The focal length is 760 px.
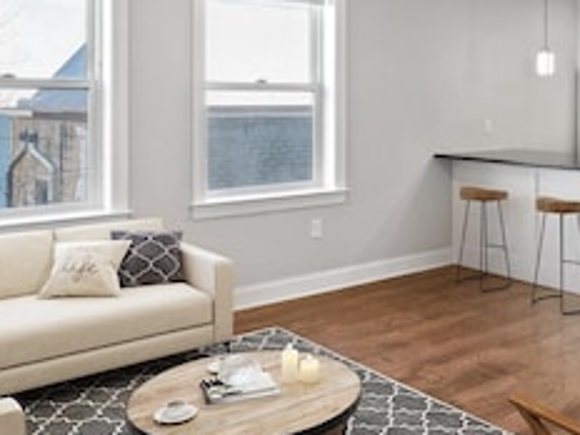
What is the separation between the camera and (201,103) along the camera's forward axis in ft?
17.1

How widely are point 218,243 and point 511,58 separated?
3.25 metres

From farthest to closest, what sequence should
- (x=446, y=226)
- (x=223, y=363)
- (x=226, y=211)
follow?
(x=446, y=226)
(x=226, y=211)
(x=223, y=363)

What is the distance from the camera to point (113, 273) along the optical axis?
439cm

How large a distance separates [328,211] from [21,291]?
2160 millimetres

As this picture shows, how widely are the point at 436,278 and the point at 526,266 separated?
28.8 inches

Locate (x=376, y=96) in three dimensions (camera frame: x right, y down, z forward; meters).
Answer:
(0.68, -0.95, 5.92)

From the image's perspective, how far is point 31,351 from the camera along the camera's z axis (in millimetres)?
3942

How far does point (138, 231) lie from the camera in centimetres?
475

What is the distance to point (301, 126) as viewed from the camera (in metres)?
5.76

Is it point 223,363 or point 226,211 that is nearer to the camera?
point 223,363

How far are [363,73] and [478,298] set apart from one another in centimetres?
191

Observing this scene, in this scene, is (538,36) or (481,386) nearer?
(481,386)

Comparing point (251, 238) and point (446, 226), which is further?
point (446, 226)

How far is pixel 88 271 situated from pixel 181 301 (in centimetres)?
50

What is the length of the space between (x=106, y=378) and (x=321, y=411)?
1.70 m

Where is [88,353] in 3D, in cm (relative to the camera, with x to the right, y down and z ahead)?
(-91, 62, 409)

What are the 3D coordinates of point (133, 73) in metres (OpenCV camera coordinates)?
(-0.93, -0.91, 4.93)

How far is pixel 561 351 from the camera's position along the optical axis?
430 cm

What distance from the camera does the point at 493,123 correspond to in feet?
22.0

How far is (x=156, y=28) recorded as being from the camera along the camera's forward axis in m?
4.98

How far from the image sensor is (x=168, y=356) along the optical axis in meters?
4.42

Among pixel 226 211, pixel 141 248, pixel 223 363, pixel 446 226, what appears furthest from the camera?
pixel 446 226
